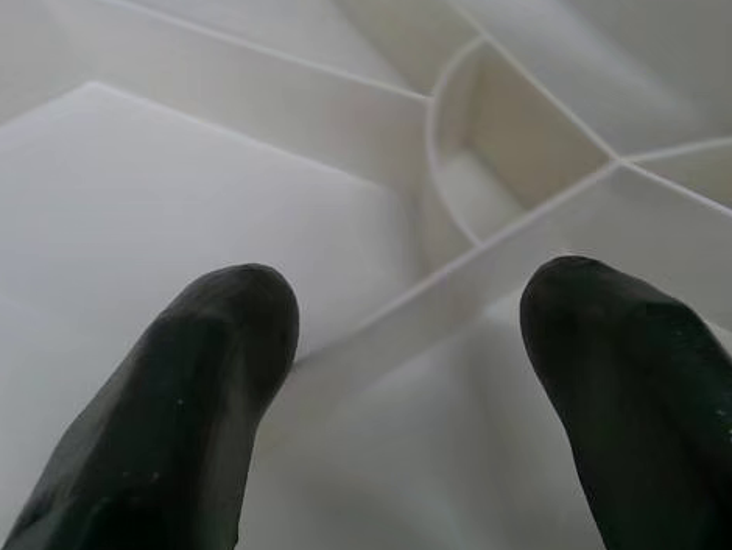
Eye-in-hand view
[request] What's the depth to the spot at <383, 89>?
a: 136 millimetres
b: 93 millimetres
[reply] a
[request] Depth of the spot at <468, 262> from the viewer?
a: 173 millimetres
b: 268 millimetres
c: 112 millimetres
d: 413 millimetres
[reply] c
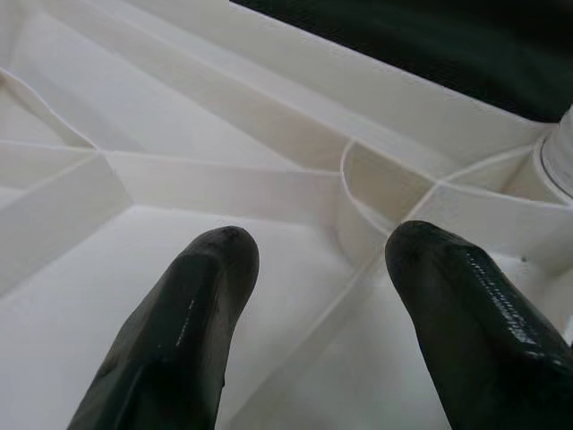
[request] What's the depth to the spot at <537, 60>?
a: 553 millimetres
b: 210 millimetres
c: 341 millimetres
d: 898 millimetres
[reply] b
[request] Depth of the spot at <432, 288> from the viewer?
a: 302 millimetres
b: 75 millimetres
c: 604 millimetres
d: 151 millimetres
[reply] b
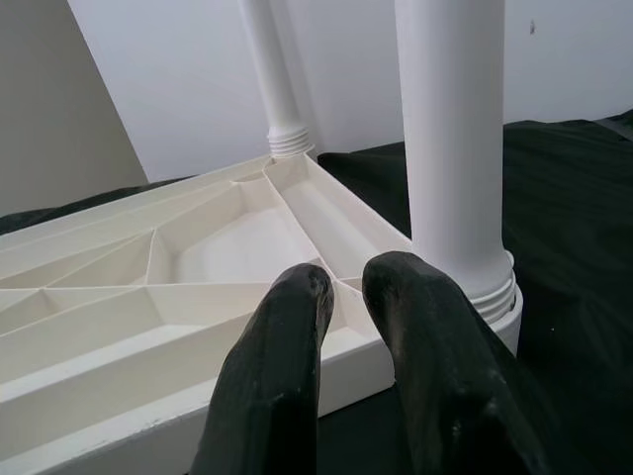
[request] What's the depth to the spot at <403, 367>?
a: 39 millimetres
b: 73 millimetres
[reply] b
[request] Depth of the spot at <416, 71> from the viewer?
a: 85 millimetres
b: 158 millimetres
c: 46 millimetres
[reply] b
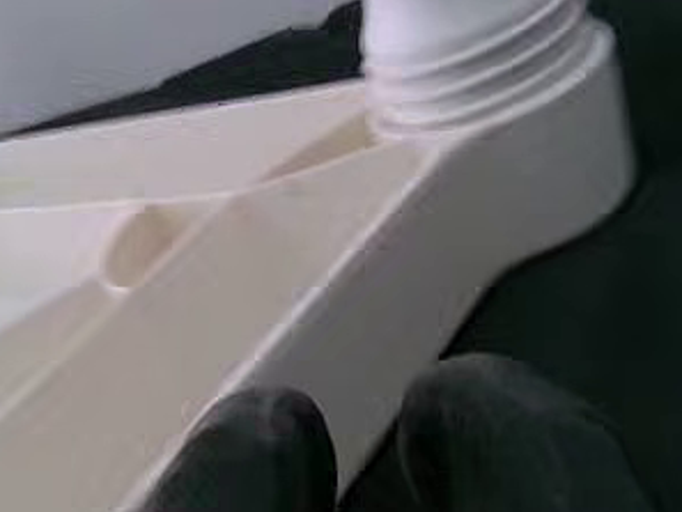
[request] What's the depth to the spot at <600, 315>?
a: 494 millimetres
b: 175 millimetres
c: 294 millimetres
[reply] b
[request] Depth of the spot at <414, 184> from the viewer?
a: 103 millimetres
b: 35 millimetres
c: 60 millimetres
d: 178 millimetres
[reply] d
